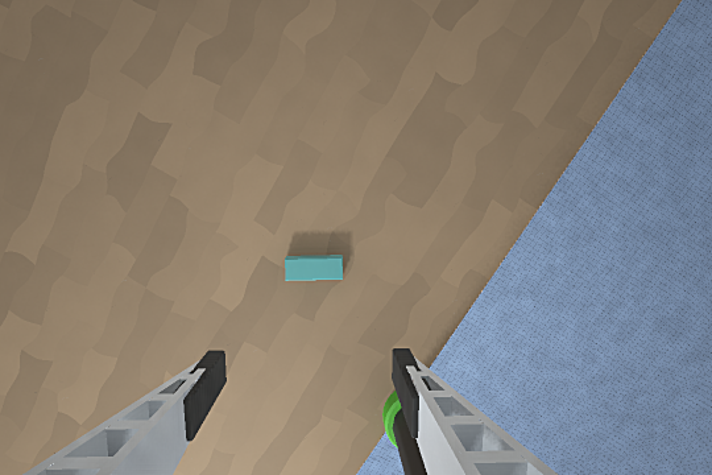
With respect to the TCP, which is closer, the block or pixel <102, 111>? block
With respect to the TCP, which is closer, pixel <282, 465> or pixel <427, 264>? pixel <427, 264>
